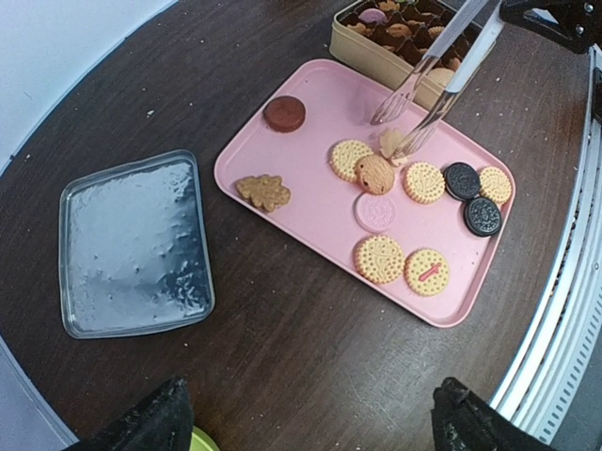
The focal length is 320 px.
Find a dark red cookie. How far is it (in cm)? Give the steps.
Pixel: (285, 112)
Endpoints: (263, 114), (305, 114)
Span in the image = 305 - 263 = 42 px
Physical span ≈ 4.6 cm
Distance = focal length * physical span / span in the image = 320 * 4.6 / 42 = 35.0 cm
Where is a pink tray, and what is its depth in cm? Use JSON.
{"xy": [341, 99], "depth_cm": 35.7}
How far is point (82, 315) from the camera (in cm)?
27.7
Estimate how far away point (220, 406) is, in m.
0.267
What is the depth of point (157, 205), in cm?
31.4
